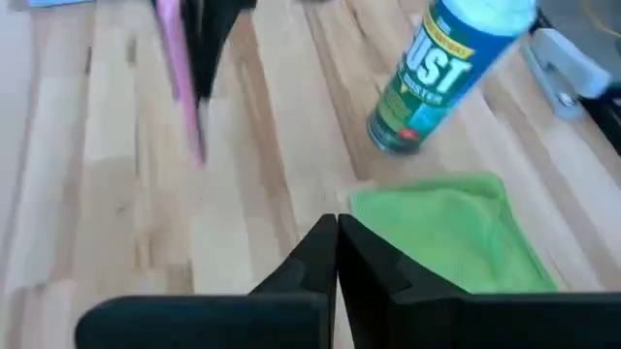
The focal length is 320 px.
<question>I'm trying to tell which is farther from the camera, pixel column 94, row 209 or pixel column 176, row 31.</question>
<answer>Pixel column 94, row 209.</answer>
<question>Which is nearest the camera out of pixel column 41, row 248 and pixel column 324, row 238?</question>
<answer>Pixel column 324, row 238.</answer>
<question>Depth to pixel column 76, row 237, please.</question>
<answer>25.6 cm.</answer>
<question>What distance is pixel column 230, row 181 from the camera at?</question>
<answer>29.7 cm.</answer>
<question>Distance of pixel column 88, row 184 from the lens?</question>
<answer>27.8 cm.</answer>
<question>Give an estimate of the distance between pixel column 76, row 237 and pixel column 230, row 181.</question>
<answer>13.2 cm.</answer>
